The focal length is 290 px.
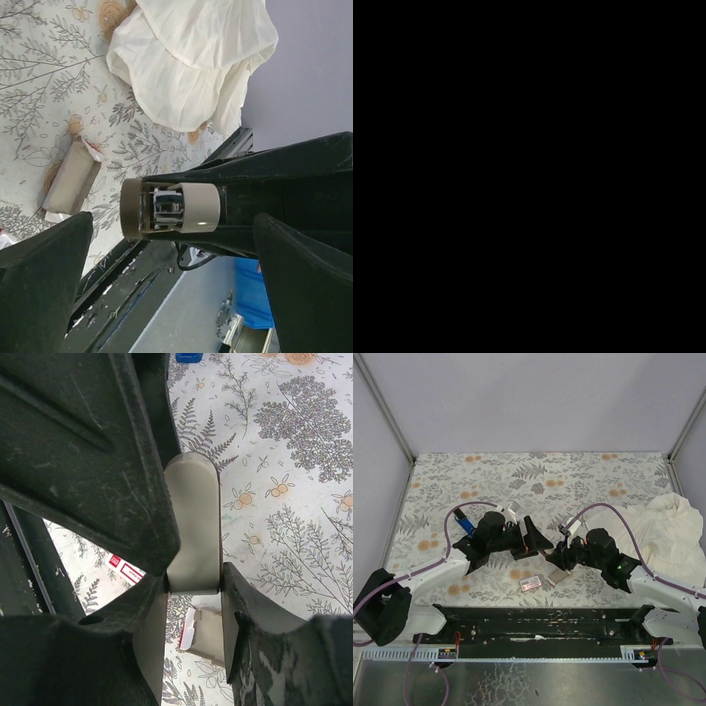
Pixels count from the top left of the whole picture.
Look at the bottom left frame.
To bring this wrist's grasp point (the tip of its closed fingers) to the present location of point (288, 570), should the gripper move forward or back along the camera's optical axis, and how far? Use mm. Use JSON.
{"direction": "forward", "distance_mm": 101}

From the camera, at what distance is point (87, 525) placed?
0.08 meters

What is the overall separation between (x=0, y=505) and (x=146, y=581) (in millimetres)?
328

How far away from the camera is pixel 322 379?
0.974ft

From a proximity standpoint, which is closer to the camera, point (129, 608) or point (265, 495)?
point (129, 608)

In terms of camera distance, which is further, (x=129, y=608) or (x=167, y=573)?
(x=167, y=573)

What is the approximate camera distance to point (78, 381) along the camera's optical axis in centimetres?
6.7

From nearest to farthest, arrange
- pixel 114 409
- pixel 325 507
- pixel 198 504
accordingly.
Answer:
pixel 114 409, pixel 198 504, pixel 325 507

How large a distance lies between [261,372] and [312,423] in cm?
9.0

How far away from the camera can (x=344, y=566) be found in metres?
0.24

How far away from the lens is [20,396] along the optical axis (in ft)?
0.22

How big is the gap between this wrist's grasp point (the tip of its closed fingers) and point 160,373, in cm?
10.6

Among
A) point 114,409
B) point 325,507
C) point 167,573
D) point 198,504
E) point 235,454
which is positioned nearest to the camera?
point 114,409

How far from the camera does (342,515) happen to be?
0.821ft

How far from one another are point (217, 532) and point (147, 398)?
0.09 metres

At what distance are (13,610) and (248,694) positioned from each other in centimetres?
31.6

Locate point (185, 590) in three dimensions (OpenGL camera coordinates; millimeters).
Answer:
(4, -28, -129)

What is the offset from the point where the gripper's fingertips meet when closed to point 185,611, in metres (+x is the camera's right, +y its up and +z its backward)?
(-0.002, -0.055, -0.116)

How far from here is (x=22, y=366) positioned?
0.07 metres

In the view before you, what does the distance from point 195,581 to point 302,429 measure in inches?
9.31

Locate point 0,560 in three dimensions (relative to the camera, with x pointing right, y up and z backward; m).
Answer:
(-0.200, -0.036, -0.340)

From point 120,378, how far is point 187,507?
0.169 ft

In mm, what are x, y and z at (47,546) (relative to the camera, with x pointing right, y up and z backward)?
(-144, -19, -332)

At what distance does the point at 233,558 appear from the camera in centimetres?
26.7

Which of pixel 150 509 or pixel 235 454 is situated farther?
pixel 235 454

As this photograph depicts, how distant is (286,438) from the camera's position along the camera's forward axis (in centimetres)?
28.8

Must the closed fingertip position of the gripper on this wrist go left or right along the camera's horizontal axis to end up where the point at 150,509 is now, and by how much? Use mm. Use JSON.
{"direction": "left", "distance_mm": 17}
